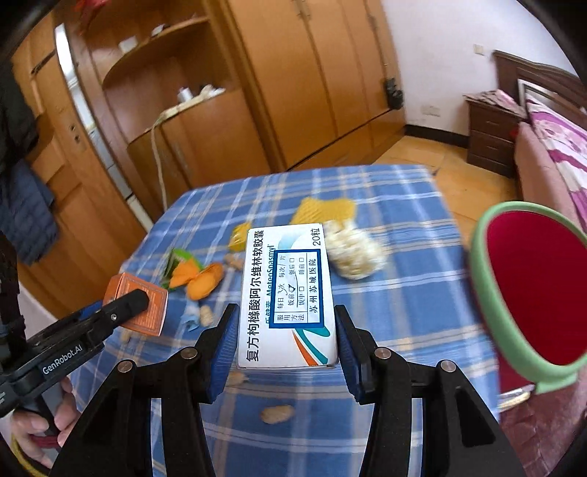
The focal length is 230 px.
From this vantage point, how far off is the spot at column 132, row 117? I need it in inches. 30 in
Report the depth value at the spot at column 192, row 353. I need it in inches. 3 in
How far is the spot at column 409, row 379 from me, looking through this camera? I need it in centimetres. 6 cm
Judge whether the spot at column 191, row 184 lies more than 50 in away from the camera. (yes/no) no
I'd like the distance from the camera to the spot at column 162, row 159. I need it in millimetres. 756 mm
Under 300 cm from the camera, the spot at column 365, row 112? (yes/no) yes
